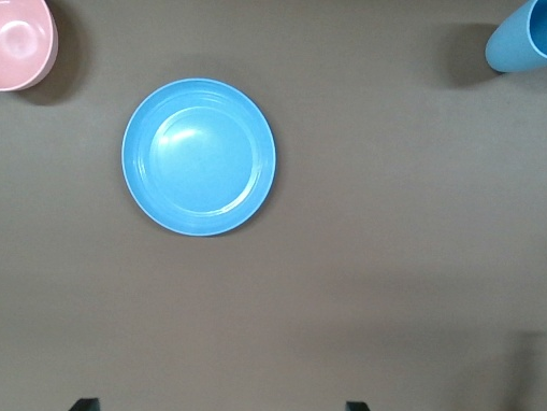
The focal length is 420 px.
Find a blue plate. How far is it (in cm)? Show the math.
Pixel: (198, 144)
Edges: (199, 79), (199, 235)
Span in pixels = 235 − 79 = 156 px
Actual span ≈ 20.0 cm
Distance = focal length × actual span ÷ span in pixels = 420 × 20.0 ÷ 156 = 53.8 cm
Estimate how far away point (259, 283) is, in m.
0.59
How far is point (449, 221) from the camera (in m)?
0.57
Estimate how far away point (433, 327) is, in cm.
60.5
